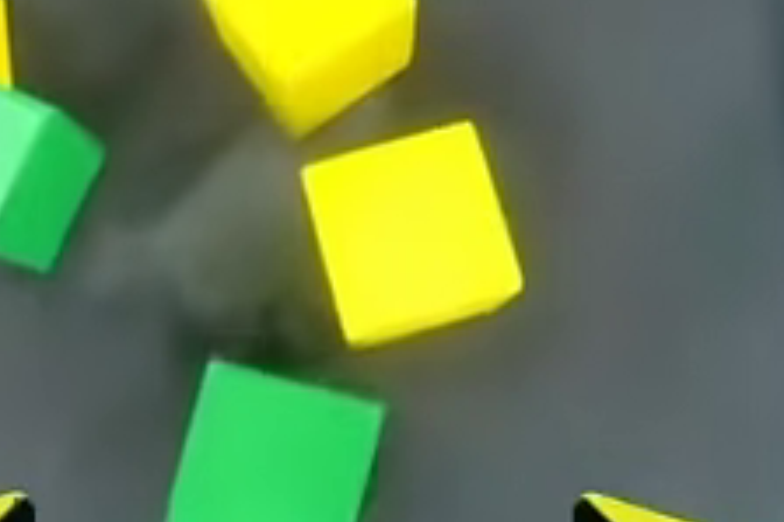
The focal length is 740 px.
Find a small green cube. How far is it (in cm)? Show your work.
Position in the image: (274, 474)
Opposite edges: (187, 449), (362, 496)
Size in the image = √((362 − 187)² + (496 − 449)²) = 181 px
Actual size ≈ 2.8 cm
Depth = focal length × actual size / size in the image = 740 × 2.8 / 181 = 11.4 cm
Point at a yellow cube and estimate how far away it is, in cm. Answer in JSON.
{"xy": [313, 12], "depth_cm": 12.2}
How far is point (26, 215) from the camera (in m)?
0.131
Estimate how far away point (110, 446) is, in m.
0.139
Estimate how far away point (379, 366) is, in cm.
13.8
